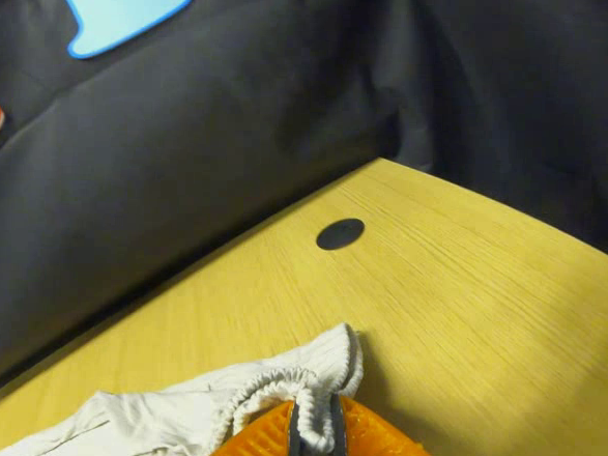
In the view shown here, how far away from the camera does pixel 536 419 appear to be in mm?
110

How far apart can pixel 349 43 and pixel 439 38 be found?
0.17 metres

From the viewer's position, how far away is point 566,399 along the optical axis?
4.28 inches

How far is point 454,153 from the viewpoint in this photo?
49.5 cm

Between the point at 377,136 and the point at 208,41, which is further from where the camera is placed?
the point at 377,136

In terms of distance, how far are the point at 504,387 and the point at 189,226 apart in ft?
1.23

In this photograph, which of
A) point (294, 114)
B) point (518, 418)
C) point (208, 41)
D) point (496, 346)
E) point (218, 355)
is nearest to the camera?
point (518, 418)

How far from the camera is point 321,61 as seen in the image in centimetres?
37.7

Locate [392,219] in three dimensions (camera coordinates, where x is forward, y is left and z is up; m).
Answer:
(0.323, -0.087, 0.011)

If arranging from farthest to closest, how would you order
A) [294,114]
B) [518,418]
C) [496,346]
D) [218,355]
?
[294,114] > [218,355] > [496,346] > [518,418]

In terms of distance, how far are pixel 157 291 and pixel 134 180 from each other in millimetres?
174

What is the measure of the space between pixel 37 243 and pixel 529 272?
1.665 feet

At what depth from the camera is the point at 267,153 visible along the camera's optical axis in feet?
1.30

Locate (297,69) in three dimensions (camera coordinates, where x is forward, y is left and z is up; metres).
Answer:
(0.369, 0.008, 0.223)

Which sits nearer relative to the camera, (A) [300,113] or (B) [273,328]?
(B) [273,328]

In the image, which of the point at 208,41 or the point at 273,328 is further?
the point at 208,41

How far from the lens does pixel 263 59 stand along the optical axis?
0.35 metres

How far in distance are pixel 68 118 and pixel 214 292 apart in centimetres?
29.3

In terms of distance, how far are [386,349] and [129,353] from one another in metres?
0.29

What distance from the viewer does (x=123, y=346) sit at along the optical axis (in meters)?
0.33

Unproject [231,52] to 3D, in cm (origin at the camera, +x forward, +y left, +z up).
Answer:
(33.2, 8.4, 23.5)

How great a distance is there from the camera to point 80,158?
31.1 cm

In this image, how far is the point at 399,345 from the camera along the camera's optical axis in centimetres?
19.5
